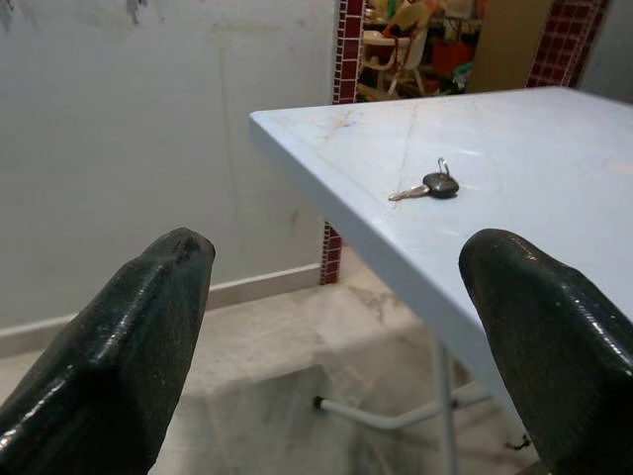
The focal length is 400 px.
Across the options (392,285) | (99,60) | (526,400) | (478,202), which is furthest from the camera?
(99,60)

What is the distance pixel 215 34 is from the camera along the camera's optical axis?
95.2cm

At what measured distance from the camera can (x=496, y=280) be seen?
0.087 m

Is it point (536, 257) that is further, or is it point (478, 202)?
point (478, 202)

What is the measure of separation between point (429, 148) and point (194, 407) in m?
0.876

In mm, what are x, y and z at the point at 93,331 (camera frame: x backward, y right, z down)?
(-61, -34, 15)

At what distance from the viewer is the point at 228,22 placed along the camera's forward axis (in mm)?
951

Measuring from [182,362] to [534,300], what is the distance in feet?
0.228

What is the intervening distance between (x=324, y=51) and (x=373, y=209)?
81.7 cm

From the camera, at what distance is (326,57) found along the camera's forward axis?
1.084 meters

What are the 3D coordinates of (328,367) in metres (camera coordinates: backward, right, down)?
(-1.157, 0.041, 0.387)

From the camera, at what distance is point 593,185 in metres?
0.478

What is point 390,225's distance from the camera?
1.235ft

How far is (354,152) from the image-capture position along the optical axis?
539 millimetres

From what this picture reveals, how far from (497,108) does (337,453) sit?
0.848 metres

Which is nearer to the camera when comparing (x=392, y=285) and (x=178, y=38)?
(x=392, y=285)

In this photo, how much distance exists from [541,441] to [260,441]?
1010mm

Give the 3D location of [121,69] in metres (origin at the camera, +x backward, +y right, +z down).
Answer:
(-0.918, -0.446, -0.378)

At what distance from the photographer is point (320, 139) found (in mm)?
582

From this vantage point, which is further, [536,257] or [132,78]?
[132,78]

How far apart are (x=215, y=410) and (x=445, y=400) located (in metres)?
0.618

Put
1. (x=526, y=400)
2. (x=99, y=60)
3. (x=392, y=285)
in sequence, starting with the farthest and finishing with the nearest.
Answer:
1. (x=99, y=60)
2. (x=392, y=285)
3. (x=526, y=400)

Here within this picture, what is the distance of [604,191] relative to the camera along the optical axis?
0.462 m
